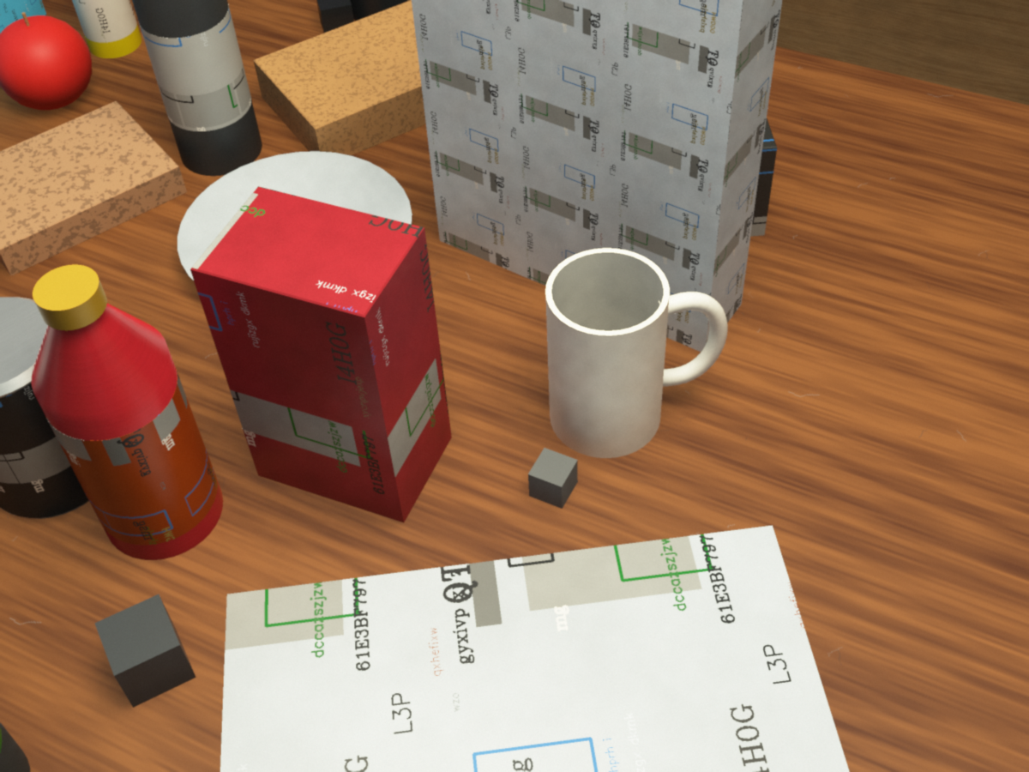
[request] Work out how far the block seen at (145, 650) is from the bottle seen at (123, 419). Use meters. Return JSON.
[reply] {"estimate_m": 0.114}
[request] If you measured straight from point (731, 719) to the box seen at (348, 83) with a ruler, what would you get? Use meters. Return JSON.
[reply] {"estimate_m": 0.536}
[request] Work out whether point (354, 414) or the box seen at (348, 83) is the more distant one. Return JSON.
[reply] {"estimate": "box seen at (348, 83)"}
[request] Find the depth of the block seen at (145, 650). Use meters. Return JSON.
[reply] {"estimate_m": 0.605}
